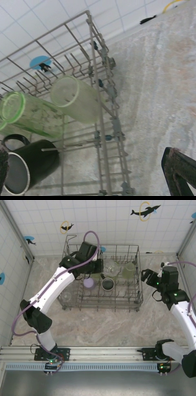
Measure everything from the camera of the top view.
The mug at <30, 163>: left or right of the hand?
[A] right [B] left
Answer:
B
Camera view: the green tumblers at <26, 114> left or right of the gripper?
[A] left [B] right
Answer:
A
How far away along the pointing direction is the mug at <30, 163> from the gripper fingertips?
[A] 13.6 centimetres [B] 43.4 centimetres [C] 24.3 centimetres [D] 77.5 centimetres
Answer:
A
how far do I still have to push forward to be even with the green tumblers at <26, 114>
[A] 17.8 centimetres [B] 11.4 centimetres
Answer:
A
